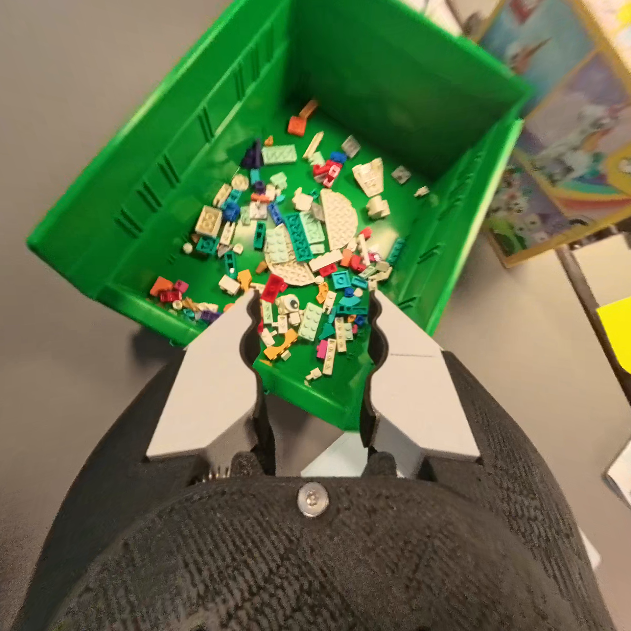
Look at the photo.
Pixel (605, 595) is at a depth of 9.8 in.
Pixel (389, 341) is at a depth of 3.8 in.
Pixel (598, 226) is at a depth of 8.2 in.
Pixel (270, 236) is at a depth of 9.7 in.
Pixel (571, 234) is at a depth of 8.9 in.
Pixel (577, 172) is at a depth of 8.0 in.
